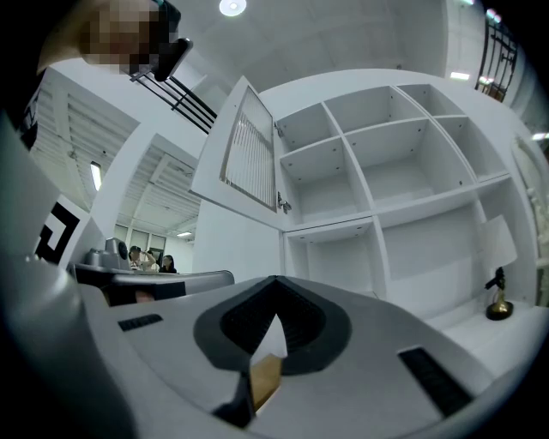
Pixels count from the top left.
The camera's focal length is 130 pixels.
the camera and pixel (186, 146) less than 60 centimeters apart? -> no
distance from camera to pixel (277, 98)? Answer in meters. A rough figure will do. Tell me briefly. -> Pixel (277, 98) is at a depth of 1.30 meters.
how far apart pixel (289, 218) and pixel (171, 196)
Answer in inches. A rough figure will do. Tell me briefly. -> distance from pixel (289, 218) to pixel (171, 196) is roughly 125 inches
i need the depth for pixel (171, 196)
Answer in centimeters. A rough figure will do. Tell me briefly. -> The camera is separated from pixel (171, 196) by 250 centimeters.
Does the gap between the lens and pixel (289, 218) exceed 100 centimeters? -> no
